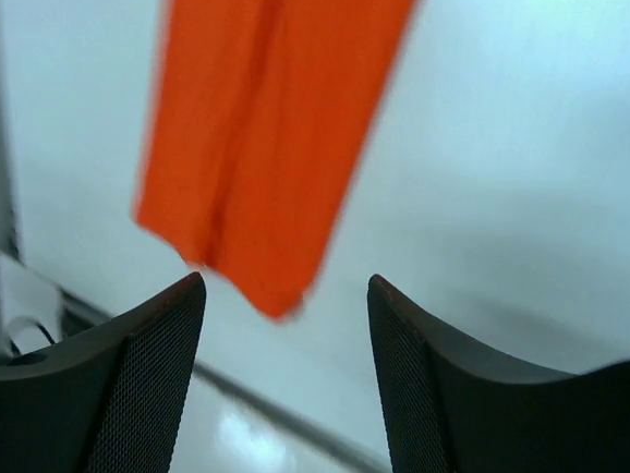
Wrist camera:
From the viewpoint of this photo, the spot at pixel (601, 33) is 200 millimeters away.
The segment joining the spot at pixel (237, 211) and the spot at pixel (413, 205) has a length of 149 millimeters.
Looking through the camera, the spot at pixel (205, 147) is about 355 millimeters away.
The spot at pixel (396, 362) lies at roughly 108 millimeters from the camera.
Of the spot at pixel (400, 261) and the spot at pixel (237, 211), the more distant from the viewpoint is the spot at pixel (237, 211).
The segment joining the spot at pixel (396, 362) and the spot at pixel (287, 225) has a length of 222 millimeters.
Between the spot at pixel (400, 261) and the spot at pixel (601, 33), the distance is 157 millimeters.
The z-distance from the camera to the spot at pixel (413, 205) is 268 millimeters.
